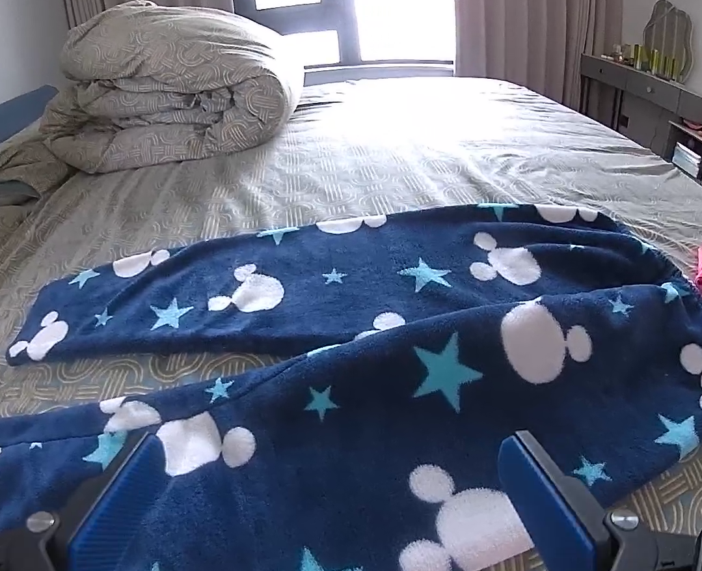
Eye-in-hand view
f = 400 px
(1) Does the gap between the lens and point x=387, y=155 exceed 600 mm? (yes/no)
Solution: Yes.
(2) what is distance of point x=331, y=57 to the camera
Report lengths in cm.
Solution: 240.0 cm.
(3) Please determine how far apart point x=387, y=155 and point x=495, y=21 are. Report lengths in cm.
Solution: About 225.3 cm apart.
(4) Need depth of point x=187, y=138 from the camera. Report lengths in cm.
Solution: 82.6 cm, roughly.
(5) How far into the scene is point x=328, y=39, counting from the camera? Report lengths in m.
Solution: Estimated at 2.314 m.
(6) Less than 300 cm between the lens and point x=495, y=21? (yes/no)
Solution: Yes.
